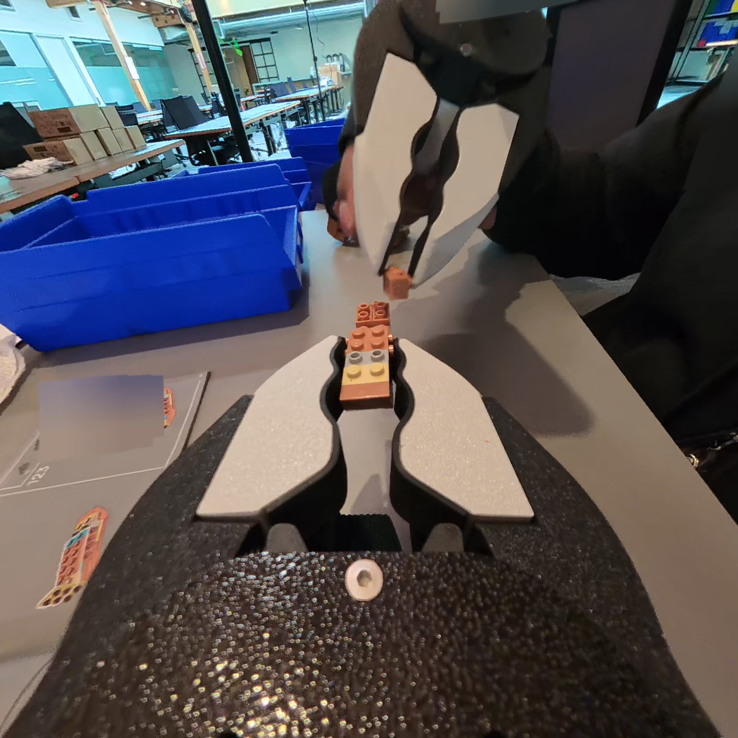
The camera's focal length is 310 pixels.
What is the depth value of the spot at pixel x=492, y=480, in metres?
0.069
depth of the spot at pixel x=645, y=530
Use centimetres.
15.5
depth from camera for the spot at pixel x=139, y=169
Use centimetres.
227.4
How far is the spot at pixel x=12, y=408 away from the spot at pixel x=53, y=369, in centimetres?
4.8
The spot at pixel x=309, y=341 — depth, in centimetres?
29.6
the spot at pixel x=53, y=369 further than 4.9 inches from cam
yep
